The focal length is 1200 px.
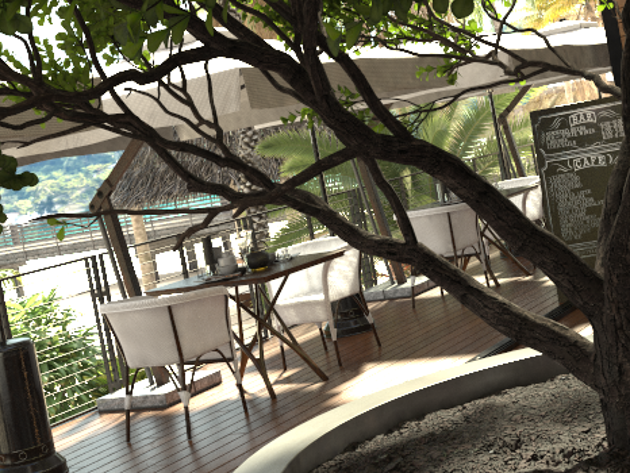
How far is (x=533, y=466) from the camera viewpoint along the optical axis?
6.44 ft

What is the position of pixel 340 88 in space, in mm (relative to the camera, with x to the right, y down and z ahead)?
(60, -356, 2862)

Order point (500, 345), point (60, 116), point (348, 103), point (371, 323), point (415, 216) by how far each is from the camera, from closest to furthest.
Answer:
point (60, 116)
point (348, 103)
point (500, 345)
point (371, 323)
point (415, 216)

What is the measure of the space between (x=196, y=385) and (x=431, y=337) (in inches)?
64.2

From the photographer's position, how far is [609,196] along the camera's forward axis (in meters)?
2.13

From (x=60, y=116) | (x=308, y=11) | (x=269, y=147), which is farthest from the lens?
(x=269, y=147)

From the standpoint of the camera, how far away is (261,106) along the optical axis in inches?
233

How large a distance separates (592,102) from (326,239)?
2.23 metres

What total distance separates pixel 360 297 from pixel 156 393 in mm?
2015

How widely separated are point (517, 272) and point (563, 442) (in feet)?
28.8

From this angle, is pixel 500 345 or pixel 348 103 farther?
pixel 500 345

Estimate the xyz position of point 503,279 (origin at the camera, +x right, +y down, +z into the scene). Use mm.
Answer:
(1642, 369, 10412)

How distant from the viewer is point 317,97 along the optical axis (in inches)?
67.5

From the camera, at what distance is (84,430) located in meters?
7.39

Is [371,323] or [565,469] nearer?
[565,469]

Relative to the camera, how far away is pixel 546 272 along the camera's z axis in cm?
194

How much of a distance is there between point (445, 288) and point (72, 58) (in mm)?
1045

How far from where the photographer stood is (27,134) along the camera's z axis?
458cm

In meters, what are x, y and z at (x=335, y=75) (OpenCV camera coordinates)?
(0.12, -0.89, 6.55)

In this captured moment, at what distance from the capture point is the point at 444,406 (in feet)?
8.77

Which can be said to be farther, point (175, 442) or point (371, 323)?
point (371, 323)

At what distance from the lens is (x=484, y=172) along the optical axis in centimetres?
1656

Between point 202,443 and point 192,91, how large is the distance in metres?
1.86
